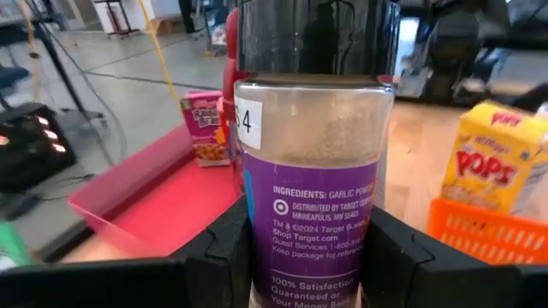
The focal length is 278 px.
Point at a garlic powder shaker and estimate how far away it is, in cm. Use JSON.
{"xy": [312, 163], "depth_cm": 6.4}
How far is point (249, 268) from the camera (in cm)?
7.7
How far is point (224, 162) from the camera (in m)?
0.454
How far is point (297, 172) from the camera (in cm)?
6.6
